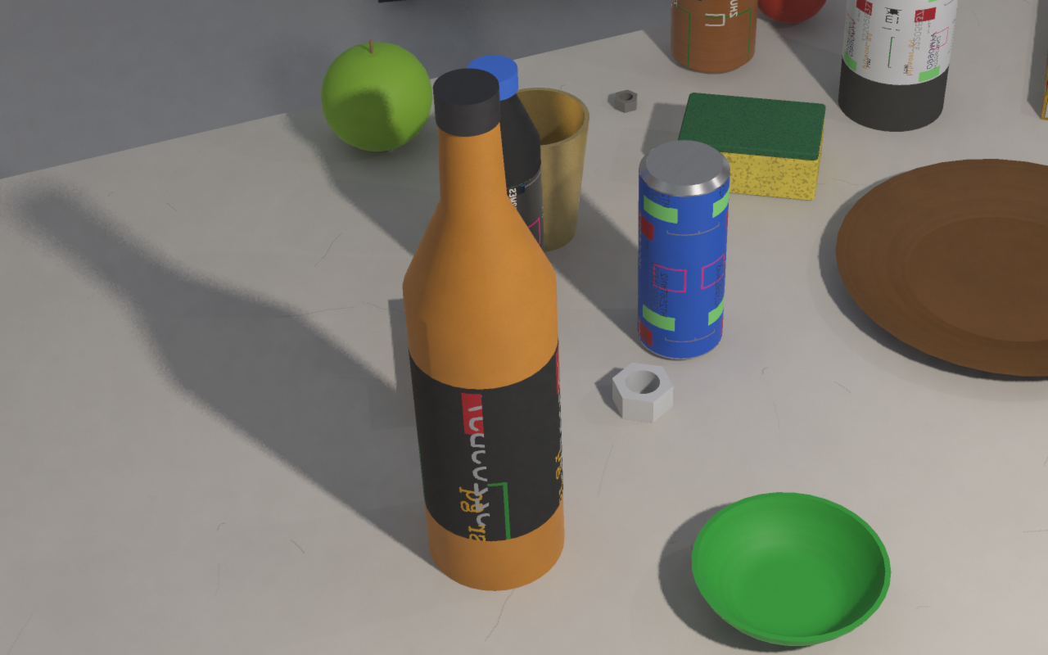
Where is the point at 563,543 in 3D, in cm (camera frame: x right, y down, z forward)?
(2.2, 12.0, 100.1)

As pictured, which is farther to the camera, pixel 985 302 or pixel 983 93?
pixel 983 93

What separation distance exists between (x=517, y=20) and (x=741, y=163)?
79.04 inches

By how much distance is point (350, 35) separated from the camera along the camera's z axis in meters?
3.156

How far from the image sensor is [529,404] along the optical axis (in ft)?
2.945

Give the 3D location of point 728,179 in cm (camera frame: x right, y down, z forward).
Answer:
(11.8, -8.5, 103.9)

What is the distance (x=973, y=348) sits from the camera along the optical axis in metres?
1.096

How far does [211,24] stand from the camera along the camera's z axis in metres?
3.202

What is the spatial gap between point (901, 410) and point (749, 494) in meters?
0.117

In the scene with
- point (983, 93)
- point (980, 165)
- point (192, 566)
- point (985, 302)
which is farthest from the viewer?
point (983, 93)

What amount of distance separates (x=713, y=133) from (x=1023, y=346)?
26.0cm

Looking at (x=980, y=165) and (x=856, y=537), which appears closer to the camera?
(x=856, y=537)

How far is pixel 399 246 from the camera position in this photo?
3.970 feet

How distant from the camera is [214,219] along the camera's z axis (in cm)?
124.1

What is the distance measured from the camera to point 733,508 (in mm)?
981

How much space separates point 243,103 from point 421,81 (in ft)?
5.907

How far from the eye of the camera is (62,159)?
2.904 m
